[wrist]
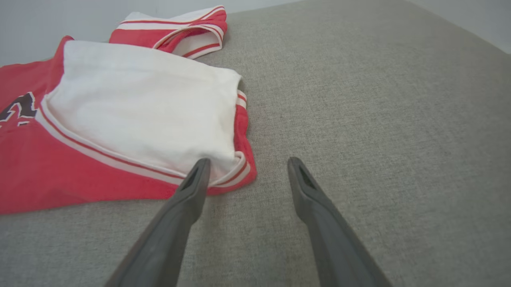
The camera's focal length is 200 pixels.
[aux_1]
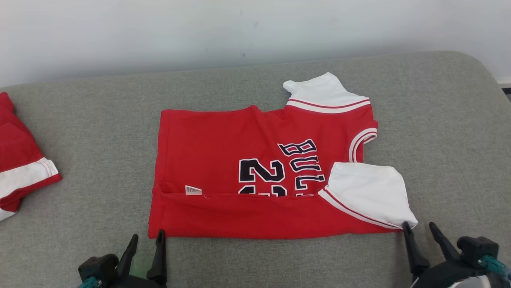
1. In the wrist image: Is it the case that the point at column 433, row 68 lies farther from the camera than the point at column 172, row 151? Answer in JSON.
{"result": true}
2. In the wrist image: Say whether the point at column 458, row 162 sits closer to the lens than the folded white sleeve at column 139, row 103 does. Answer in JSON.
{"result": true}
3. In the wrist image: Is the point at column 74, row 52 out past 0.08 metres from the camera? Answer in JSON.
{"result": true}
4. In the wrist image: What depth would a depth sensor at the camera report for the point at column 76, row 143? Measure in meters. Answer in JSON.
{"result_m": 0.12}
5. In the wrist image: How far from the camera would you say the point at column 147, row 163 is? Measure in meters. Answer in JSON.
{"result_m": 0.12}
